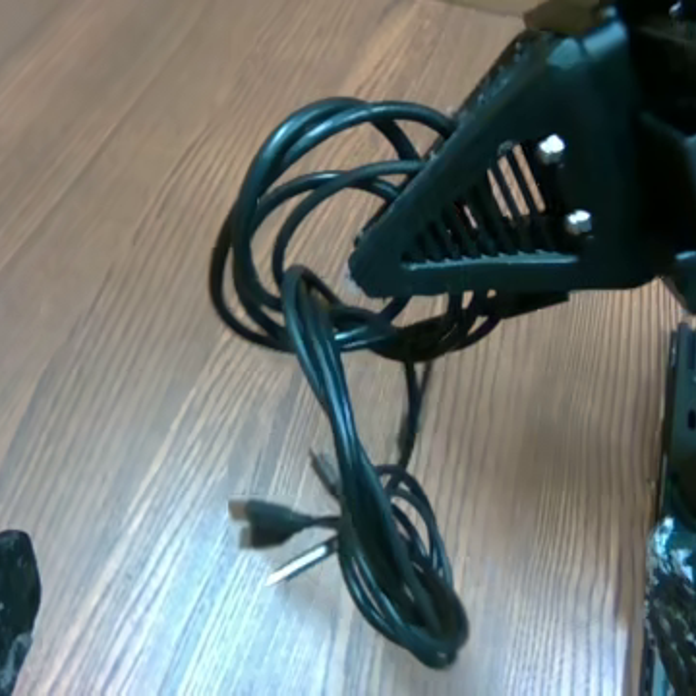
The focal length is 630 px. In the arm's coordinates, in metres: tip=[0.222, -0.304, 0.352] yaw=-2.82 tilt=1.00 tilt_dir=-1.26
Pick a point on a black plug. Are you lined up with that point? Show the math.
Black plug: pixel (260, 521)
Spot straight below the gripper: (337, 689)
Gap right in the image ≈ -0.058 m
Gap up in the image ≈ 0.107 m
Image right, in the arm's axes = (cos(yaw), sin(yaw)) = (cos(-2.82), sin(-2.82)) = (-0.949, -0.316)
Image up, in the arm's axes = (-sin(yaw), cos(yaw)) = (0.316, -0.949)
Move = gap right * image right + gap up * image up = -0.058 * (-0.949, -0.316) + 0.107 * (0.316, -0.949) = (0.089, -0.083) m
Goal = tip + move = (0.222, -0.304) + (0.089, -0.083) = (0.311, -0.387) m
Distance to move = sqrt(0.089^2 + (-0.083)^2) = 0.122 m
Lined up (within 0.02 m)? 0.122 >= 0.02, so no
